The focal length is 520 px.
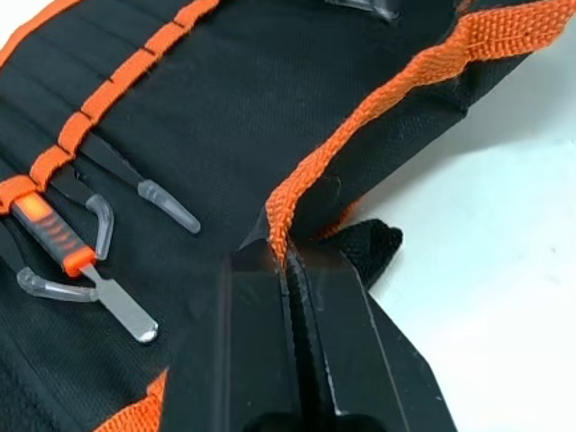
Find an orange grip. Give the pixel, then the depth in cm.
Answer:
(55,243), 14.1 cm

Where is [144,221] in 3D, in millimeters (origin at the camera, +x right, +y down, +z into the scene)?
(-41, 2, 145)

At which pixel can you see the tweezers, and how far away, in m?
(136,183), 0.150 m

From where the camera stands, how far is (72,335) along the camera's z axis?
12.7cm

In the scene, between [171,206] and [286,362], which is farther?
[171,206]

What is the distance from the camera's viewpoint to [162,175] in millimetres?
153

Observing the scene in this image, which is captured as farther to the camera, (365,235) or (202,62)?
(202,62)

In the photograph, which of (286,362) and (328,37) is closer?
(286,362)

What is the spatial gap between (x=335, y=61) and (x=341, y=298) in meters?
0.106

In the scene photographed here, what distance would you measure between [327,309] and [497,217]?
0.073m

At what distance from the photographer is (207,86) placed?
16.9 centimetres

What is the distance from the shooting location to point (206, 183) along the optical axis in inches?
5.87

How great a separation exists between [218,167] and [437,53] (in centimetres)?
6.8

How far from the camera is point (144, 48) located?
184 mm

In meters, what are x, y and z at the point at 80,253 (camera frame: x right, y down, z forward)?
(-0.057, 0.010, 0.139)

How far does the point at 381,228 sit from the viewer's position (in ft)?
0.419

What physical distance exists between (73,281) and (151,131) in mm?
53

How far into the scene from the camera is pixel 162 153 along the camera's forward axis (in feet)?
0.515

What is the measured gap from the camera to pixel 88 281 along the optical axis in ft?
0.456
